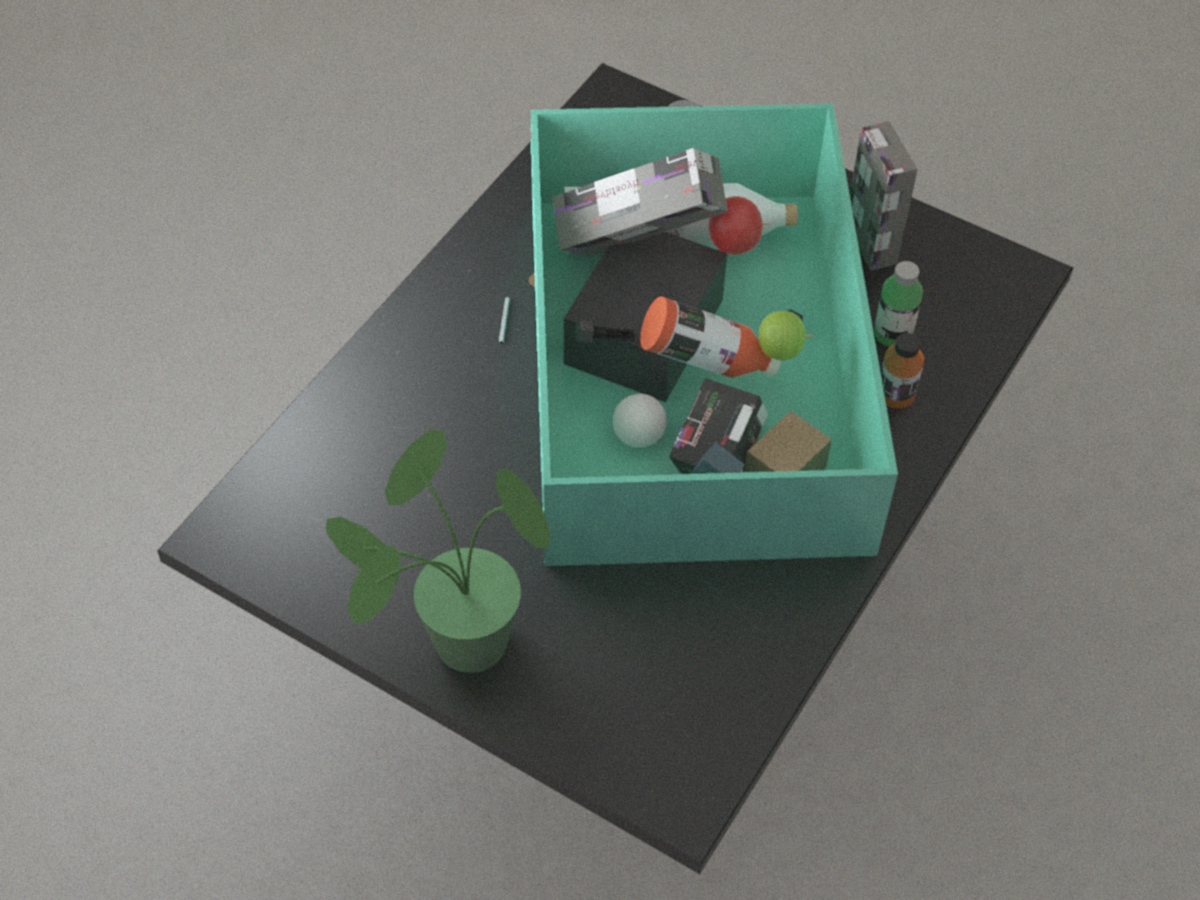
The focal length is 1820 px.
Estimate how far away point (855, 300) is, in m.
2.241
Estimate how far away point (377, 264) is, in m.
3.331
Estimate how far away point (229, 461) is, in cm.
306.7
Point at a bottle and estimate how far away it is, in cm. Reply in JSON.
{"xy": [902, 371], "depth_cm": 226.7}
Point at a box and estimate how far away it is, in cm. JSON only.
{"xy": [629, 304], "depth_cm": 229.3}
